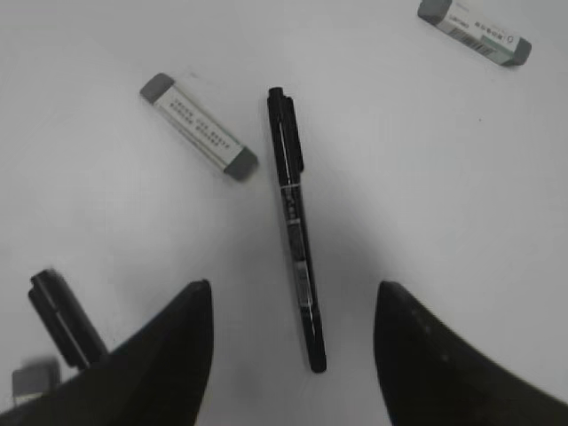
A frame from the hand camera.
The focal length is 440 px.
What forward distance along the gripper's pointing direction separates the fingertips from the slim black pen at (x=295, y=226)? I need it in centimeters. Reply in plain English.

In the gripper's forward direction, the gap from the tips to the slim black pen at (x=295, y=226) measures 9.2 centimetres.

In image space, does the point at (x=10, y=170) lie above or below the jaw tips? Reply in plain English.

The point at (x=10, y=170) appears above the jaw tips in the image.

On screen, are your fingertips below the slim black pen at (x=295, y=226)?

Yes.

